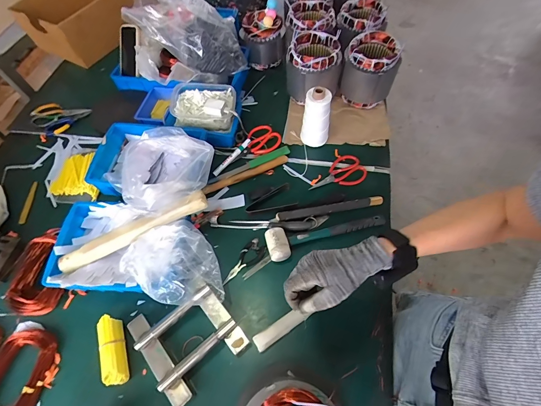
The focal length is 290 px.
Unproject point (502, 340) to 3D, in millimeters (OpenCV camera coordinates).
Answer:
(203, 120, 258)

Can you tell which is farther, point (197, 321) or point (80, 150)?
point (80, 150)

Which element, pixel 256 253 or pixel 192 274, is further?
pixel 256 253

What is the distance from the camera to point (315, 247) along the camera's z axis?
2.252 ft

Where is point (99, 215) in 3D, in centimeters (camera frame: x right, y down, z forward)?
(-40.6, 3.0, 69.8)

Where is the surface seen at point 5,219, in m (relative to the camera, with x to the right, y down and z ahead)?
(-0.657, 0.042, 0.730)

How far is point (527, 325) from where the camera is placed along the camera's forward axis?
0.238 m

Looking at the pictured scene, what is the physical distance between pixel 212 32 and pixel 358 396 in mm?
919

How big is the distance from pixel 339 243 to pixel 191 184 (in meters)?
0.366

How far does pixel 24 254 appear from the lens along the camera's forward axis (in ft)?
2.219

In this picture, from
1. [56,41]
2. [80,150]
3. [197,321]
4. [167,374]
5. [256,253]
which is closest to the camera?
[167,374]

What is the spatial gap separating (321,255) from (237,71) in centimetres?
65.3

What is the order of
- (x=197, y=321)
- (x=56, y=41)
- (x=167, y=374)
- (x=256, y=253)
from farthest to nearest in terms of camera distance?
1. (x=56, y=41)
2. (x=256, y=253)
3. (x=197, y=321)
4. (x=167, y=374)

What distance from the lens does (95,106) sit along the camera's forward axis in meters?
1.080

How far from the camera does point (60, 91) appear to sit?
106.9 cm

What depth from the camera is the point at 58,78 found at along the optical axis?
1.054 metres

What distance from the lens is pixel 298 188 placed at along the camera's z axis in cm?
75.6

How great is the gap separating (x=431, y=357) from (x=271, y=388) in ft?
0.784

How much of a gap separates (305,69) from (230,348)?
0.694 meters

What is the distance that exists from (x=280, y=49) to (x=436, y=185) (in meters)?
1.229

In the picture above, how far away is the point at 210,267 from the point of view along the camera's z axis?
0.624 m

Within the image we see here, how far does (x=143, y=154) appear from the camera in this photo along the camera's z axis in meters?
0.704
